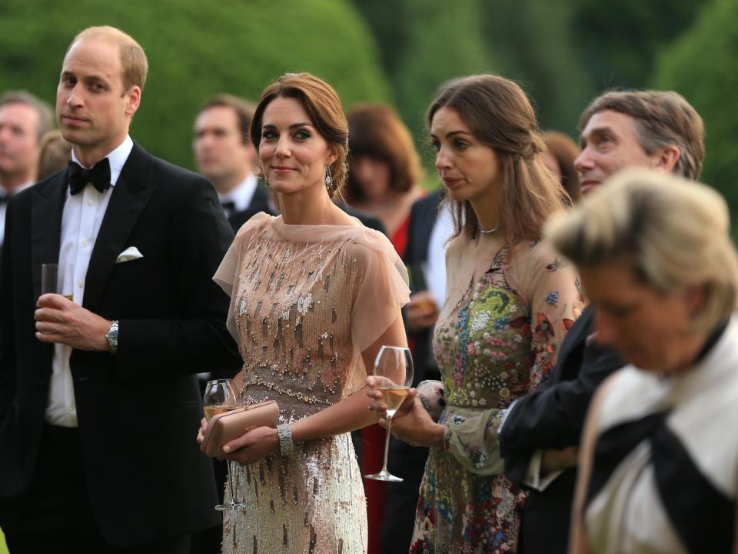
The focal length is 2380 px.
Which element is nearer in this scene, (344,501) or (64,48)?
(344,501)

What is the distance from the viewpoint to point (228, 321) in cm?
904

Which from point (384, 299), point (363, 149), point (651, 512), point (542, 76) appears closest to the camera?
point (651, 512)

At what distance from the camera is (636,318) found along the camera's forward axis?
457cm

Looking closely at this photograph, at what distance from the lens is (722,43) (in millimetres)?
27203

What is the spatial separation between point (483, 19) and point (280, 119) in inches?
2513

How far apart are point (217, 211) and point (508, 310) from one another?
227cm

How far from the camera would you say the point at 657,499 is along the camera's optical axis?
15.5 ft

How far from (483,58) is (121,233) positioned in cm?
5405

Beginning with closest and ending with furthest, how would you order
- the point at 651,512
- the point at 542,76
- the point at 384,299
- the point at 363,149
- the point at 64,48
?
the point at 651,512 < the point at 384,299 < the point at 363,149 < the point at 64,48 < the point at 542,76

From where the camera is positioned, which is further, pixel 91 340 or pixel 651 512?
pixel 91 340

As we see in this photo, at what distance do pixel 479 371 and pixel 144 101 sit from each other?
26052 mm

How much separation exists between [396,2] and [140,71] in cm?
5784

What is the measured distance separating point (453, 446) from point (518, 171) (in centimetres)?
101

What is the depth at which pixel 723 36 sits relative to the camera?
89.2ft

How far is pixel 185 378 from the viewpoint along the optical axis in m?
9.70

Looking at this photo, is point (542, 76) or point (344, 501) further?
point (542, 76)

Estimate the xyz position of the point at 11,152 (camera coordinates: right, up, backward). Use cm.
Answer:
(-256, 89, -1702)

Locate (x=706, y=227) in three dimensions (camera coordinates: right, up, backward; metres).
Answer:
(0.63, 0.09, -4.47)

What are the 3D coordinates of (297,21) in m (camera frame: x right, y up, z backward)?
(-1.18, 4.20, -39.03)

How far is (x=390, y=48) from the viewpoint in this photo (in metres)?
68.3

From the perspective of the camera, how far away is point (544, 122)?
6837 centimetres

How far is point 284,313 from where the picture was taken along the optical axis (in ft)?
27.2
